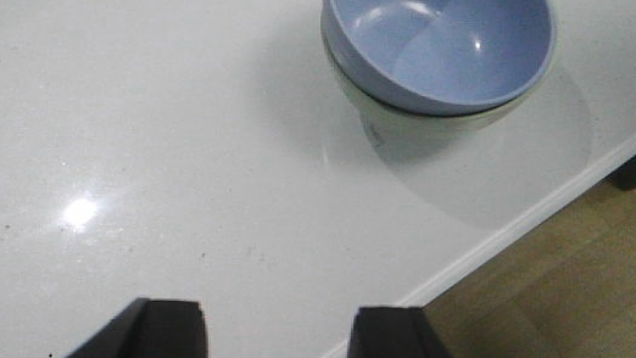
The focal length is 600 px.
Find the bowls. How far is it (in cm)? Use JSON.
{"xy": [439, 31], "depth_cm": 38.4}
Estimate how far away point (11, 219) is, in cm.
37.0
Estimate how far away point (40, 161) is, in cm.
38.6
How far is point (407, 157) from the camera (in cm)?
37.0
